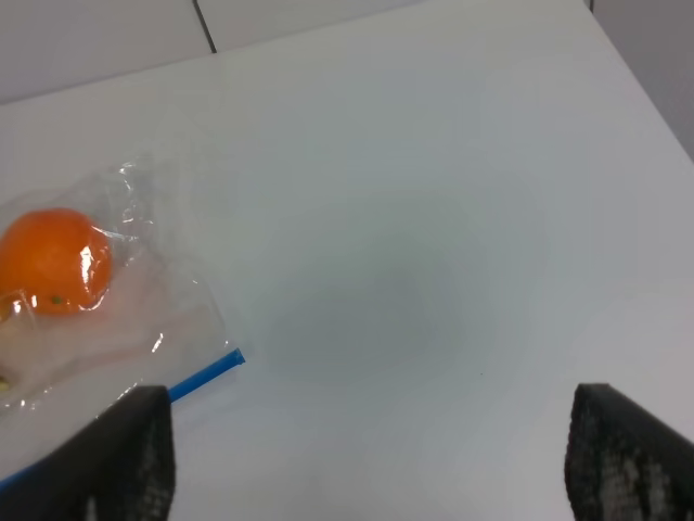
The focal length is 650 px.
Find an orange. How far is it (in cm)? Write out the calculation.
Position in the image: (54, 252)
Edges: (55, 208), (55, 313)
Size in pixels = 313 - 208 = 105 px
Real size ≈ 7.6 cm
Distance from the camera = focal length · real size / size in pixels = 650 · 7.6 / 105 = 47.0 cm
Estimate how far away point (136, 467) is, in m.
0.106
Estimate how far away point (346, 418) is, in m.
0.397
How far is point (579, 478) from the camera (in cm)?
11.8
